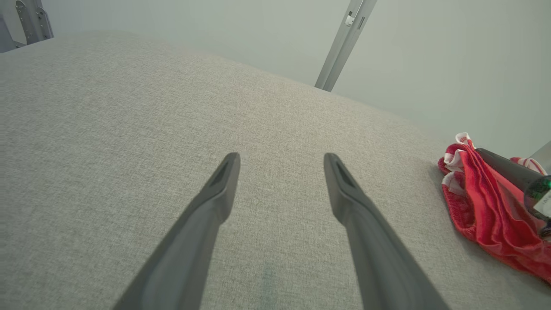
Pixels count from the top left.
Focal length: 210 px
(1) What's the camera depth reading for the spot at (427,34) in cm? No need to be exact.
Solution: 64 centimetres
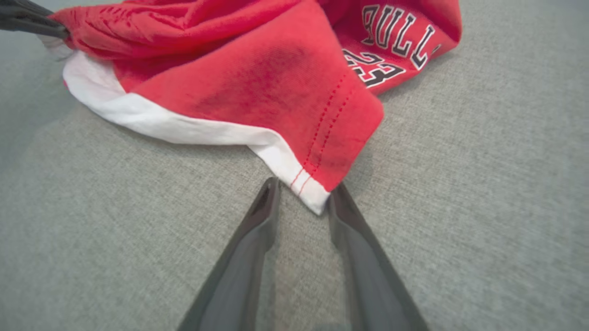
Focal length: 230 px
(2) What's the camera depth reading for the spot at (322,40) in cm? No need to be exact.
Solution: 8 centimetres
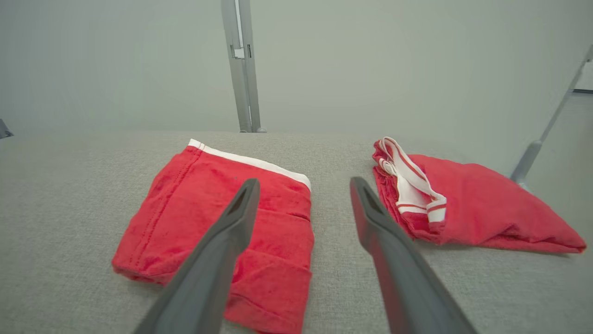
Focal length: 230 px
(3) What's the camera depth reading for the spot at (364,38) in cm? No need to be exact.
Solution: 64 centimetres
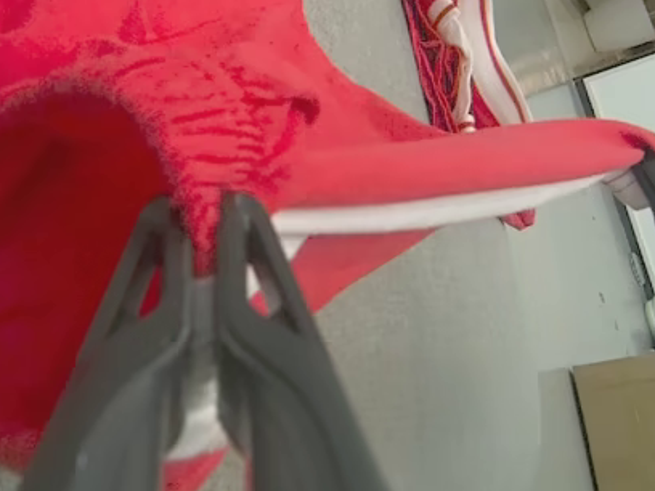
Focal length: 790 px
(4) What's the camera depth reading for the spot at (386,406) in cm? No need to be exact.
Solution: 35 centimetres
